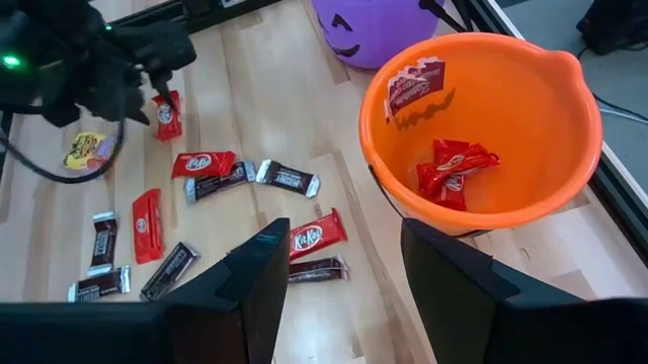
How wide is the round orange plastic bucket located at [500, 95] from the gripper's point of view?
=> 16.7 centimeters
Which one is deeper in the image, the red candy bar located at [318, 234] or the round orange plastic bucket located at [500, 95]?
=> the red candy bar
